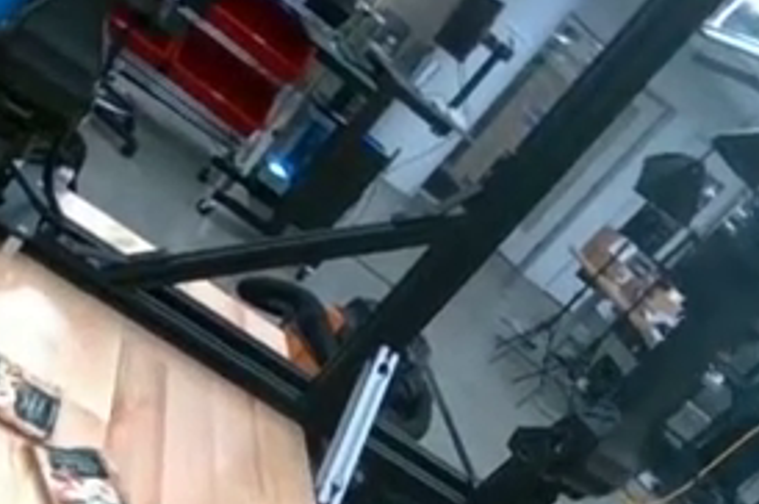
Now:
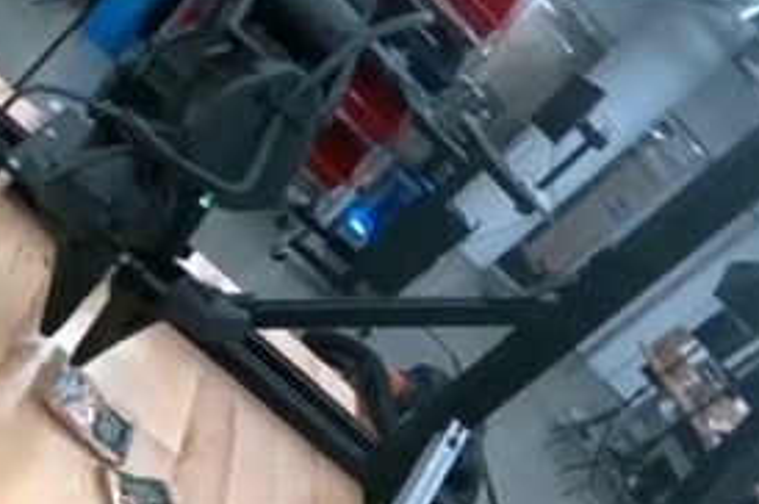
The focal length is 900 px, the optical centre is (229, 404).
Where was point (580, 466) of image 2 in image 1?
[528, 376]
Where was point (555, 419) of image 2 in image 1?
[498, 334]
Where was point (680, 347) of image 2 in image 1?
[609, 246]
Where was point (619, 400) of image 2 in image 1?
[558, 306]
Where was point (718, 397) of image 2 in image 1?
[652, 290]
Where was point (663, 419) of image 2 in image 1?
[603, 319]
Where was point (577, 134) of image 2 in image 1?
[482, 48]
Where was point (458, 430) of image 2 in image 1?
[388, 355]
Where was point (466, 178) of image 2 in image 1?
[380, 107]
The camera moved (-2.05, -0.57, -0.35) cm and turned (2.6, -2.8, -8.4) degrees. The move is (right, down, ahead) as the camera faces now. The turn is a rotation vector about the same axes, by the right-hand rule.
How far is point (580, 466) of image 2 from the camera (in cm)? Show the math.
Same point in image 1: (528, 376)
Lens distortion: small
Corrected for the turn = (528, 376) rotated by (-2.6, 2.8, 8.4) degrees = (576, 465)
Parallax in x = 576 - 580 = -4 px, too small to triangulate
Depth: about 523.0 cm
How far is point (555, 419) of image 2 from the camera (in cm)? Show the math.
Same point in image 1: (498, 334)
Lens distortion: small
Corrected for the turn = (498, 334) rotated by (-2.6, 2.8, 8.4) degrees = (551, 418)
Parallax in x = 551 - 555 = -4 px, too small to triangulate
Depth: about 526.1 cm
